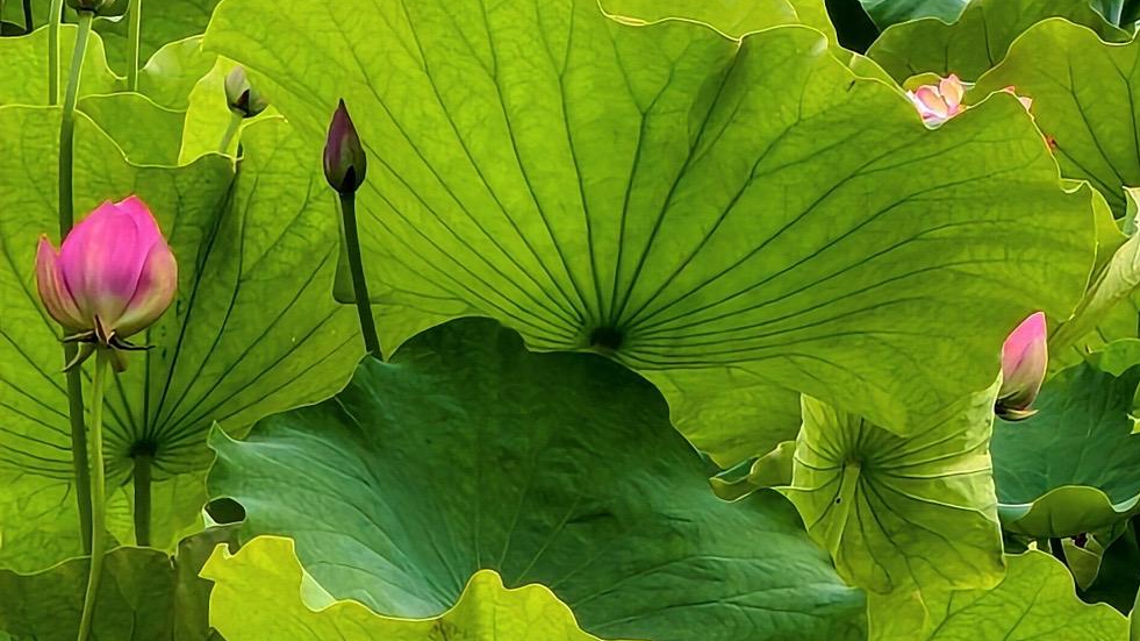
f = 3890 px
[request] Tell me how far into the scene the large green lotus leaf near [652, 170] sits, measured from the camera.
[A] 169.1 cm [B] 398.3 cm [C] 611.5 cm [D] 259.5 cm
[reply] D
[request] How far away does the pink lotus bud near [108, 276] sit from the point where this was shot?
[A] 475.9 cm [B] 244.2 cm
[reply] B
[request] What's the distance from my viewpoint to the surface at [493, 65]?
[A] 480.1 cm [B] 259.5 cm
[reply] B
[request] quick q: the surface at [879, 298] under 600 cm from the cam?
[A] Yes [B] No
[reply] A
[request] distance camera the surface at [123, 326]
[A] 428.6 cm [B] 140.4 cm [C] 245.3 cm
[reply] C
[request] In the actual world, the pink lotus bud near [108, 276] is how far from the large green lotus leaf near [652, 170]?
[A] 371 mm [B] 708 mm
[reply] A
